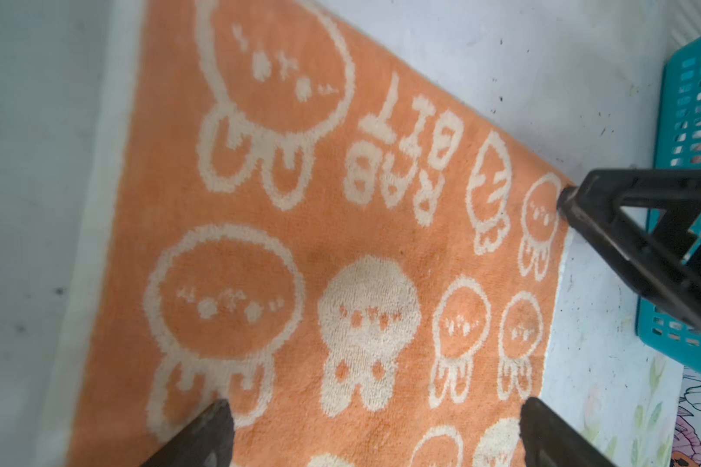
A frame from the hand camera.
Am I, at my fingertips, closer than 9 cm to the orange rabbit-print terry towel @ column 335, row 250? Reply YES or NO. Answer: YES
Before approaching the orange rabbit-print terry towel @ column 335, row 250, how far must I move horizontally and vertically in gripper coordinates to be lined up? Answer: left 1.7 cm; up 3.1 cm
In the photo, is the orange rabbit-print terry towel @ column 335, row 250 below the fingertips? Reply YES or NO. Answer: NO
